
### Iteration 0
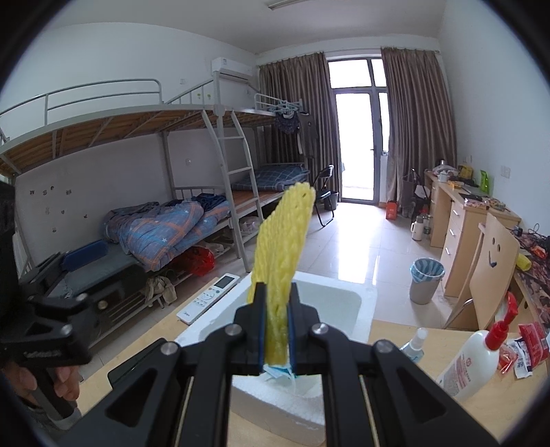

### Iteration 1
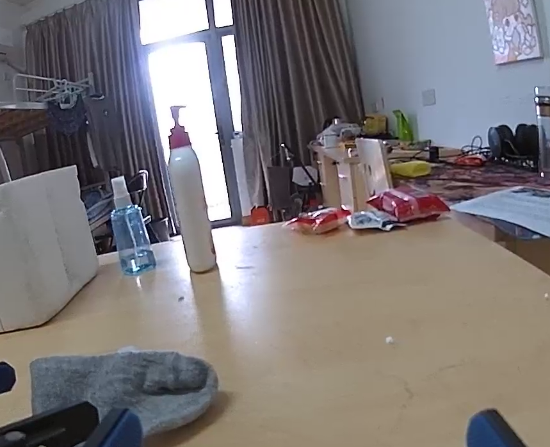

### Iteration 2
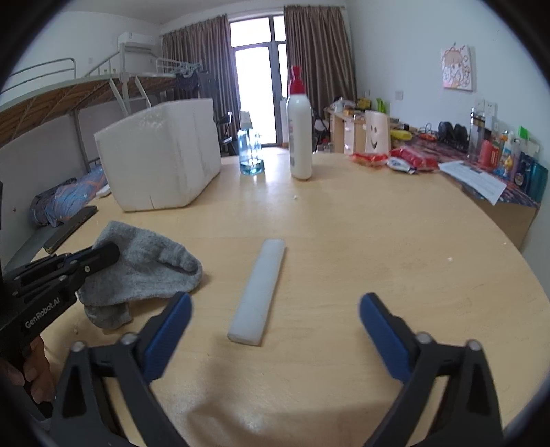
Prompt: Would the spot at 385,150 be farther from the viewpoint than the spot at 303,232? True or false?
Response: true

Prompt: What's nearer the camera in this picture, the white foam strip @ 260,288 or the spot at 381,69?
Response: the white foam strip @ 260,288

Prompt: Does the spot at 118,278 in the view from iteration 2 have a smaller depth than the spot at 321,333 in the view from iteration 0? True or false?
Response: false

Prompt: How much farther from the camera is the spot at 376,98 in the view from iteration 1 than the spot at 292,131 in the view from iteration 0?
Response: 1.6 feet

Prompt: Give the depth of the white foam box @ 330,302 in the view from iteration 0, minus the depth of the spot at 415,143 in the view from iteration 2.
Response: -1.3 feet

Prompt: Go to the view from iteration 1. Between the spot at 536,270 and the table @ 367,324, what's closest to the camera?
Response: the table @ 367,324

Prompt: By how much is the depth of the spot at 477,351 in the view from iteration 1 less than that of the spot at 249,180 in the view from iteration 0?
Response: 9.5 feet

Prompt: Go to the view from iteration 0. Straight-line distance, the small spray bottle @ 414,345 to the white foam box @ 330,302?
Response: roughly 0.4 feet

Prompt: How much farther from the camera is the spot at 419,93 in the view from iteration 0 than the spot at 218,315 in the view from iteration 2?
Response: 6.2 feet

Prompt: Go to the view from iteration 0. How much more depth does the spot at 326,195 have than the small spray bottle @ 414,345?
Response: roughly 8.1 feet

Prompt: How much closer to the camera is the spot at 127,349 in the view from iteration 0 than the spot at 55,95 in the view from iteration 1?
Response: 7.8 feet

